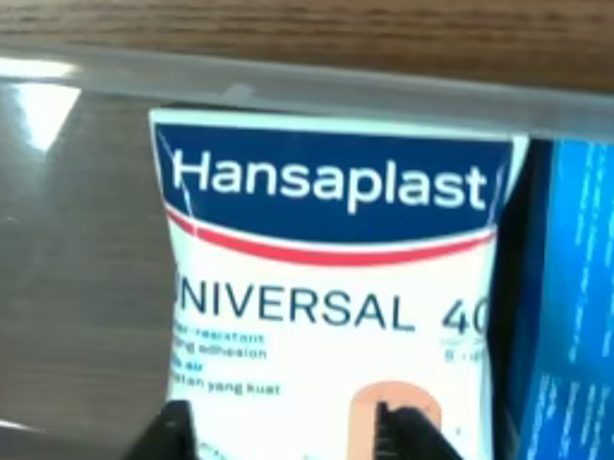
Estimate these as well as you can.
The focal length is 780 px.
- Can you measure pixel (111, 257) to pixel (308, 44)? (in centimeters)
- They're about 8.1cm apart.
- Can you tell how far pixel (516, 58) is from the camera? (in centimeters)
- Looks like 18.8cm.
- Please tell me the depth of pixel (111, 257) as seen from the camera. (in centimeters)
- Depth: 21.8cm.
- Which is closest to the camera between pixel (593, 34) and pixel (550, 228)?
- It's pixel (550, 228).
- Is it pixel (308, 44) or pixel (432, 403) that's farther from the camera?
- I think pixel (308, 44).
